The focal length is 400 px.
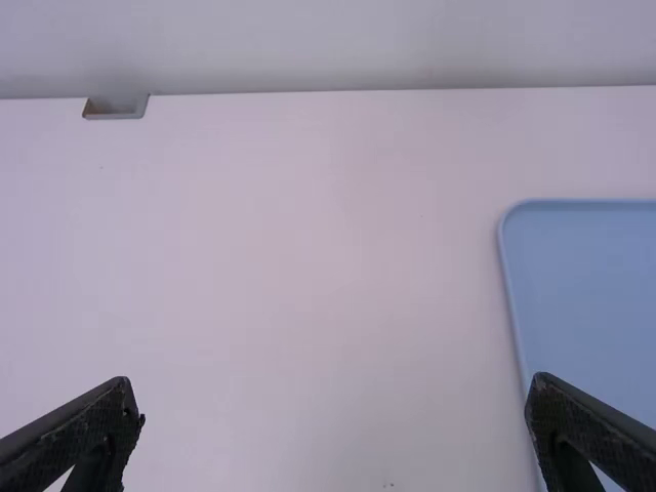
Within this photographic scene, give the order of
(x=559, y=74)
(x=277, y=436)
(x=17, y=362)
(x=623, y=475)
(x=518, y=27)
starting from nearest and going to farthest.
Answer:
(x=623, y=475) → (x=277, y=436) → (x=17, y=362) → (x=518, y=27) → (x=559, y=74)

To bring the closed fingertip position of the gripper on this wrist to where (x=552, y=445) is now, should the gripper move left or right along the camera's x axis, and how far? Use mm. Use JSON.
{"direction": "right", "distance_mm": 46}

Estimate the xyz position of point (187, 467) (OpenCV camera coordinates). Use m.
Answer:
(-0.093, 0.143, 0.262)

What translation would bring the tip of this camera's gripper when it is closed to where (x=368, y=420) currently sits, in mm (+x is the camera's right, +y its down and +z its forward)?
(26, 80, 175)

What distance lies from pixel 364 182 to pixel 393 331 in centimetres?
13.4

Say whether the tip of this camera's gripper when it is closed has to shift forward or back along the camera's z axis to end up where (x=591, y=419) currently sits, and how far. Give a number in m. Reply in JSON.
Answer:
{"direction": "back", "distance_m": 0.024}

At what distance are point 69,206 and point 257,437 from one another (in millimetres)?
262

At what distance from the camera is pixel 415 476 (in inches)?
10.03

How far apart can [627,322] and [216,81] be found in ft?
1.412

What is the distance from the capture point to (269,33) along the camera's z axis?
14.76 inches

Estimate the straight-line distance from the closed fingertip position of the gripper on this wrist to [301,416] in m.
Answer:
0.195

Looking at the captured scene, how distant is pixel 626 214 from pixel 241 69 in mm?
380

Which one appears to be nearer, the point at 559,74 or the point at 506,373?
the point at 506,373

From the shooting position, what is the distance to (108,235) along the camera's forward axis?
34.1 centimetres

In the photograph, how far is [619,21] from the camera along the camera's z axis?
35.9cm

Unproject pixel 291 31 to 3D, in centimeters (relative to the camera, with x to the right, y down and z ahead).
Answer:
(-3.5, -20.5, 37.3)

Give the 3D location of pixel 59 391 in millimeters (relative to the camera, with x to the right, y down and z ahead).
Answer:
(-193, 101, 286)

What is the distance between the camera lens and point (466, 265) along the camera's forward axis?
31.7 cm

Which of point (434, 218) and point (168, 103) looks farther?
point (168, 103)

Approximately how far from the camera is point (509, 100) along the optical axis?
1.286 feet

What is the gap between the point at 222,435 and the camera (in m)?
0.270

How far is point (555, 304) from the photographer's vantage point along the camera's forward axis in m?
0.299

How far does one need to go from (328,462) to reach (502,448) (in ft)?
0.373

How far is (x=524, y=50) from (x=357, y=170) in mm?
206

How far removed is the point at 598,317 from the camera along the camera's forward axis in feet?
0.963

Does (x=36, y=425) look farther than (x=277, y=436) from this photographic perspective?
No

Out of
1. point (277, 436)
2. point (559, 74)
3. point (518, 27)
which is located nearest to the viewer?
point (277, 436)
